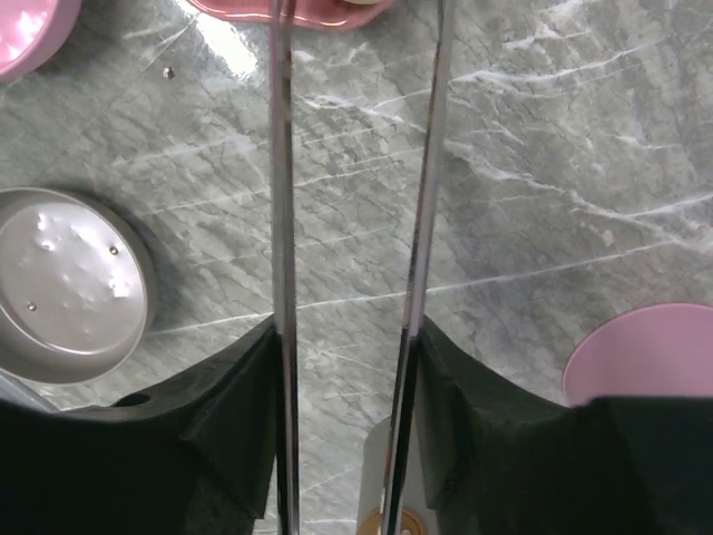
What depth does the camera see point (234,61) at?
A. 8 centimetres
B. 5 centimetres
C. 13 centimetres
D. 20 centimetres
Answer: D
In the actual world, point (676,106) is how far from point (117,152)?
A. 27 centimetres
B. 55 centimetres
C. 38 centimetres
Answer: A
Find the real distance, not the image one, between point (54,270) and point (560,287).
A. 19 centimetres
B. 29 centimetres
Answer: B
what is distance of point (676,106) to the camera
A. 13 centimetres
B. 19 centimetres
Answer: B
How far does point (560,287) lie from the point of view of this shot?
A. 47 centimetres
B. 17 centimetres
C. 34 centimetres
D. 24 centimetres
Answer: D
From where this photo was taken, how far away is point (54,270)?
A. 52 centimetres
B. 13 centimetres
C. 25 centimetres
Answer: C
